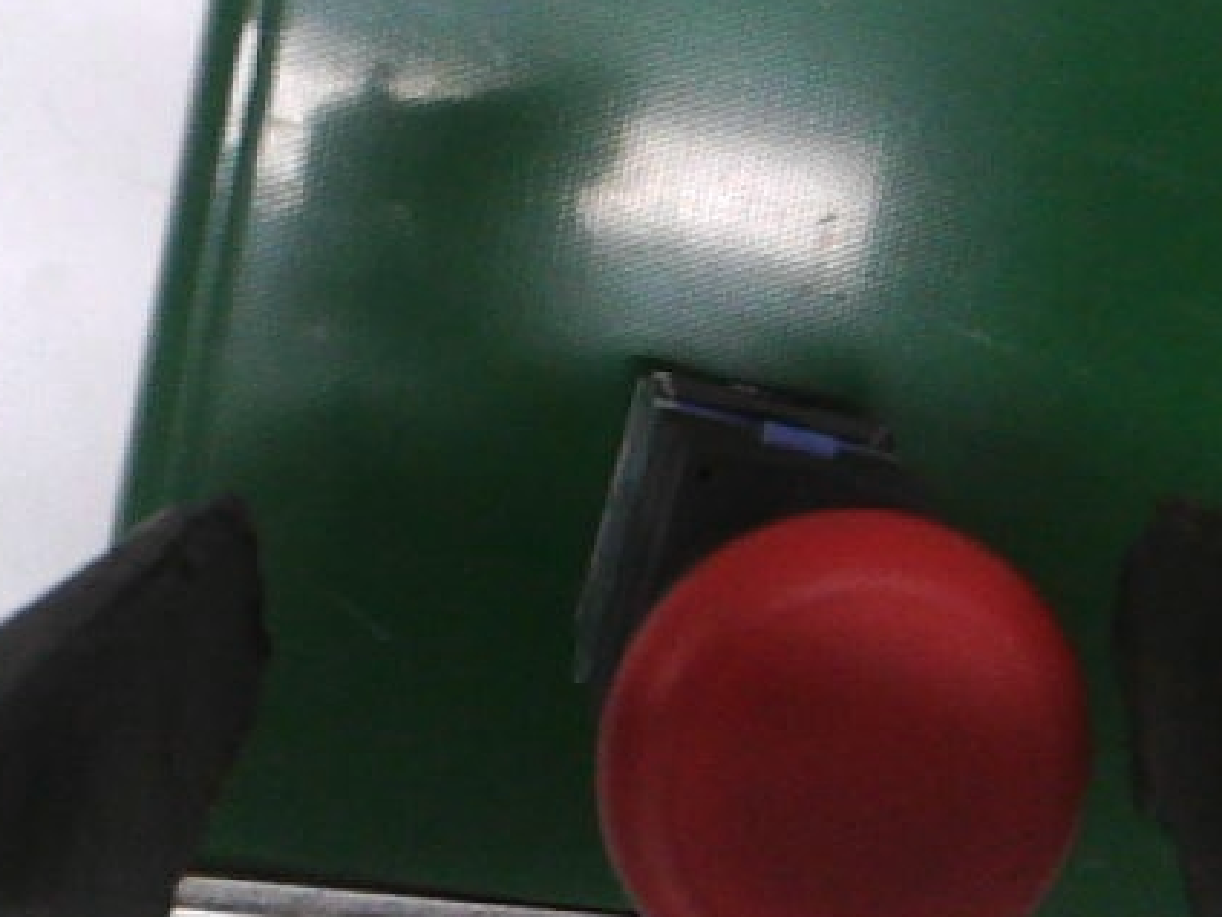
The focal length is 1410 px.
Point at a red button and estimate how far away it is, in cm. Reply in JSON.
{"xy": [845, 754], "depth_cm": 11.8}
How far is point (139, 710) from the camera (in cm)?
9.3
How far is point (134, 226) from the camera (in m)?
0.23
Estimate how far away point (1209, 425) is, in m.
0.19
